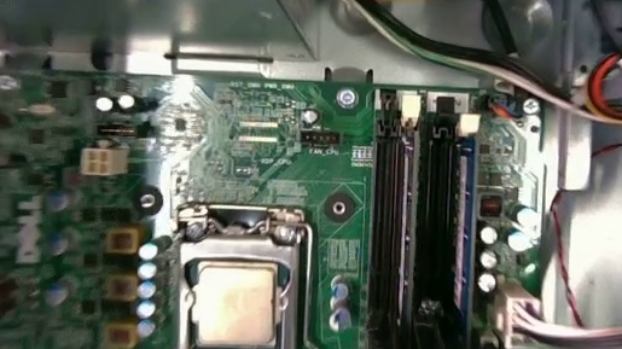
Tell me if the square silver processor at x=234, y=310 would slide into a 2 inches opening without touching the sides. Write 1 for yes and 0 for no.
1

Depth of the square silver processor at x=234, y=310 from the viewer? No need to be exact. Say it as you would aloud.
Seven inches.

